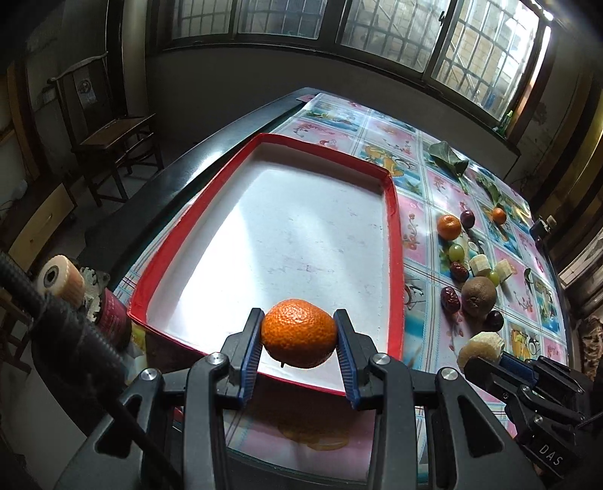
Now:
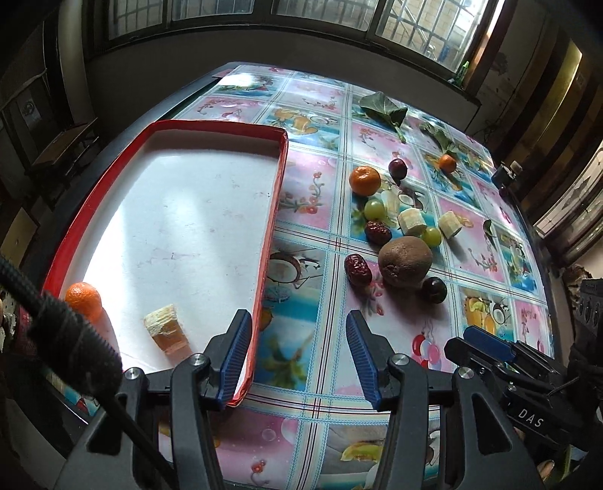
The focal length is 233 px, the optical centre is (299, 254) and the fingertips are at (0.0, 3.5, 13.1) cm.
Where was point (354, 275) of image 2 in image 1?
[450, 303]
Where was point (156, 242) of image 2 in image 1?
[287, 252]
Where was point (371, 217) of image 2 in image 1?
[455, 259]
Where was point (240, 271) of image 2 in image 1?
[369, 290]
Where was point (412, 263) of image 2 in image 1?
[488, 297]
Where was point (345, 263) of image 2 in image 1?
[442, 293]
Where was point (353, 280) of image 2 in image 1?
[448, 307]
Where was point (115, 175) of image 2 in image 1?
[227, 177]
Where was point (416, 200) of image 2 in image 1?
[479, 247]
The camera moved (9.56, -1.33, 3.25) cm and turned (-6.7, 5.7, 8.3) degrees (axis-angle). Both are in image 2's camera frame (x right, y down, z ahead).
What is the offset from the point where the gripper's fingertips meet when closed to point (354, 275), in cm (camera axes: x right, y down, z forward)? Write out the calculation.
Match in image 1: (450, 303)
Lens distortion: too large to triangulate
Depth ≈ 19.0 cm
Right of the camera = (x - centre x) × depth / focal length = (354 - 299) × 19.0 / 233 = 4.5 cm
Down from the camera = (y - centre y) × depth / focal length = (275 - 254) × 19.0 / 233 = 1.7 cm
Offset = (right, down, depth) - fingertips = (4.5, 1.7, 19.0) - (0.0, 3.5, 13.1) = (4.5, -1.8, 5.9) cm
Would closing now pinch that exact spot? no
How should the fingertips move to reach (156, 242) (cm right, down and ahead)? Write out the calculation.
Match in image 1: (287, 252)
Lens distortion: too large to triangulate
Depth ≈ 18.4 cm
Right of the camera ≈ -13.1 cm
Down from the camera ≈ -1.1 cm
Offset = (right, down, depth) - fingertips = (-13.1, -1.1, 18.4) - (0.0, 3.5, 13.1) = (-13.1, -4.6, 5.3) cm
Would closing now pinch that exact spot? no
